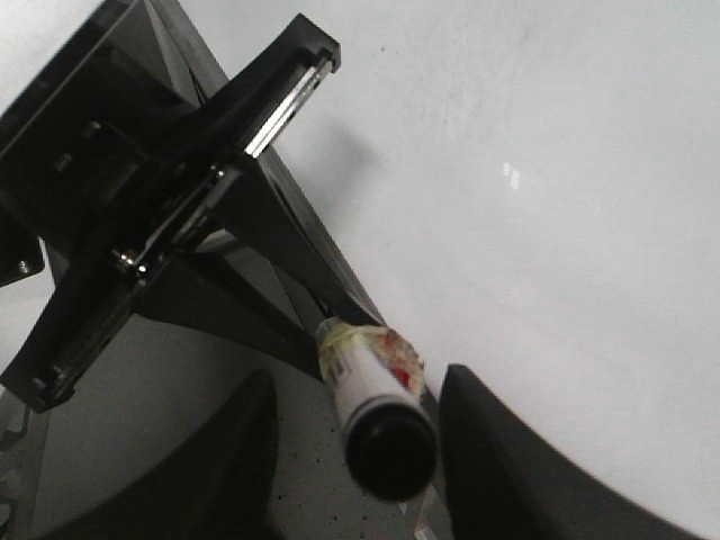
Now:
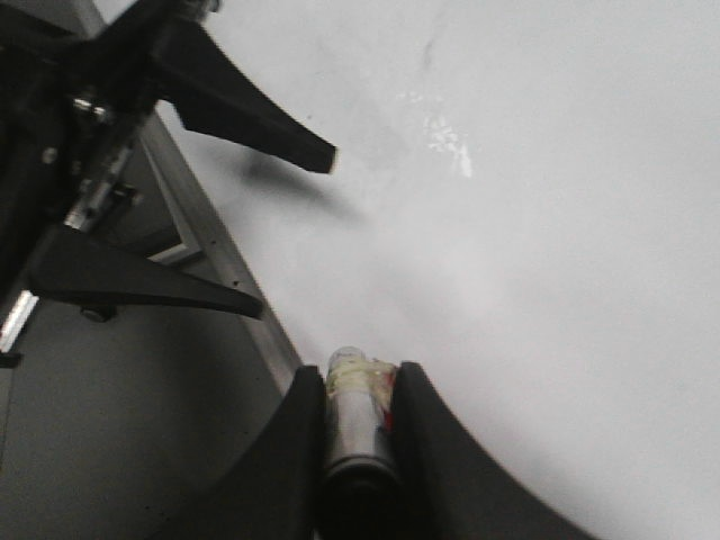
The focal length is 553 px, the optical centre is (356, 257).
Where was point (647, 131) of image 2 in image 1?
out of view
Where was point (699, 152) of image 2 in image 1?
out of view
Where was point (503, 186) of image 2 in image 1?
[614, 93]
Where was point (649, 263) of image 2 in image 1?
out of view
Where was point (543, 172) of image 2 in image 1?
[666, 73]
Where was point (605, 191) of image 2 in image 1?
out of view
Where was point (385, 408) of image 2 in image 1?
on the gripper
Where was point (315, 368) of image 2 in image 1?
on the gripper
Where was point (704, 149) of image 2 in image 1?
out of view
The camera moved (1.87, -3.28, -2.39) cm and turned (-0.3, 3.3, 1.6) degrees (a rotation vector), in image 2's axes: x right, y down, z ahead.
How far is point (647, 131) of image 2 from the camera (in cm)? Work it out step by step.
Same point in image 1: out of view, so can't triangulate
Estimated depth ≈ 19.7 cm
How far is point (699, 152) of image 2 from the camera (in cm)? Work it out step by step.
Same point in image 1: out of view, so can't triangulate
Estimated depth ≈ 18.6 cm
